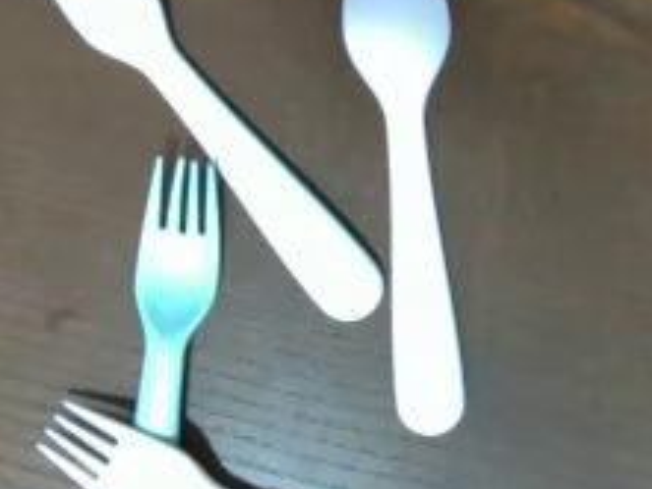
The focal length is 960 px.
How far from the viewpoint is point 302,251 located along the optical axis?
12.08 inches

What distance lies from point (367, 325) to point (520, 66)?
0.320 ft

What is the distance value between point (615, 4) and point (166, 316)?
0.17 m

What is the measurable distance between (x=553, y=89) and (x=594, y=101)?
14 millimetres

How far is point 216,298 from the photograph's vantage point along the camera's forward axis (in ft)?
1.03

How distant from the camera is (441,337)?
307 millimetres

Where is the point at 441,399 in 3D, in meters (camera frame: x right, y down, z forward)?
(0.038, 0.050, 0.307)

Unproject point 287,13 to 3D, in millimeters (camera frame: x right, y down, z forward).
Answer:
(-11, -74, 310)

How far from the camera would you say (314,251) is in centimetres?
30.7

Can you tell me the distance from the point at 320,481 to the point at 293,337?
4.8 cm

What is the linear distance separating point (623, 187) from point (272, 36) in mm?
123

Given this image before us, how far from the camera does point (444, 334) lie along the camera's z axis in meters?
0.31

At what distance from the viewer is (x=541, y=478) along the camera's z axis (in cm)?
30.9

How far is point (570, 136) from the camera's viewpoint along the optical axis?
0.30m

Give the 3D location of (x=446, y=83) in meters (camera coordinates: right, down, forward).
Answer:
(0.039, -0.052, 0.307)

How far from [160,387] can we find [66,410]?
34 millimetres

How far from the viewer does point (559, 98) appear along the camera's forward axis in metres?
0.30

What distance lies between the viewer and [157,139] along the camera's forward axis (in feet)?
1.03
